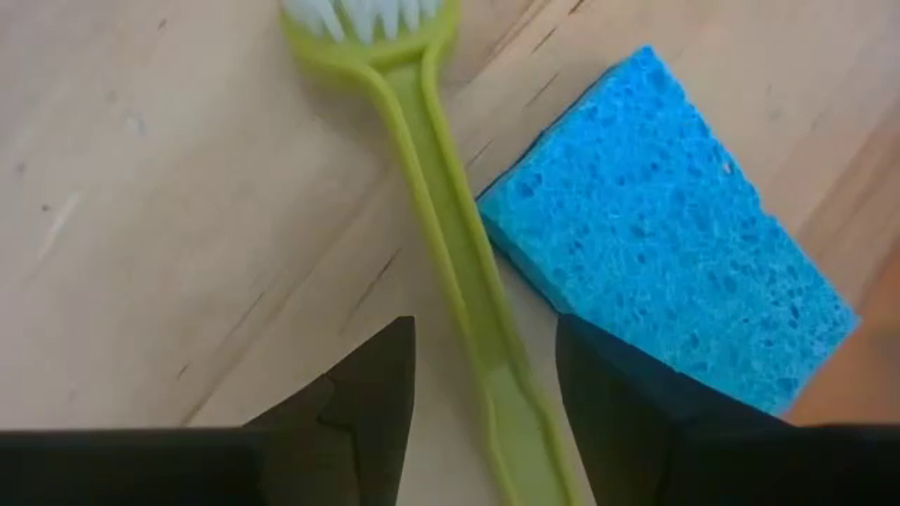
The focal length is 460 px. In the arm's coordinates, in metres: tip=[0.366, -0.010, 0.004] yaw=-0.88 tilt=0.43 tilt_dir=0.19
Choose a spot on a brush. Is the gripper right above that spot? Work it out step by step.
Brush: at (464, 267)
Spot straight below the gripper: (489, 333)
Error right in the image ~ -0.007 m
Error up in the image ~ 0.016 m
Image right, in the arm's axes = (cos(yaw), sin(yaw)) = (cos(-0.88), sin(-0.88)) = (0.637, -0.771)
Image up, in the arm's axes = (-sin(yaw), cos(yaw)) = (0.771, 0.637)
Move = error right * image right + error up * image up = -0.007 * (0.637, -0.771) + 0.016 * (0.771, 0.637) = (0.008, 0.016) m
Target = tip + move = (0.366, -0.010) + (0.008, 0.016) = (0.374, 0.006) m
Length of the move = sqrt(0.008**2 + 0.016**2) = 0.018 m
Lined up (within 0.02 m)? 0.018 < 0.02, so yes
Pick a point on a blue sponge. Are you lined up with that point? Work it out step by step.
Blue sponge: at (675, 267)
Spot straight below the gripper: (489, 333)
Error right in the image ~ 0.051 m
Error up in the image ~ 0.016 m
Image right, in the arm's axes = (cos(yaw), sin(yaw)) = (cos(-0.88), sin(-0.88)) = (0.637, -0.771)
Image up, in the arm's axes = (-sin(yaw), cos(yaw)) = (0.771, 0.637)
Move = error right * image right + error up * image up = 0.051 * (0.637, -0.771) + 0.016 * (0.771, 0.637) = (0.045, -0.029) m
Target = tip + move = (0.366, -0.010) + (0.045, -0.029) = (0.411, -0.039) m
Length of the move = sqrt(0.045**2 + (-0.029)**2) = 0.054 m
Lined up (within 0.02 m)? 0.054 >= 0.02, so no
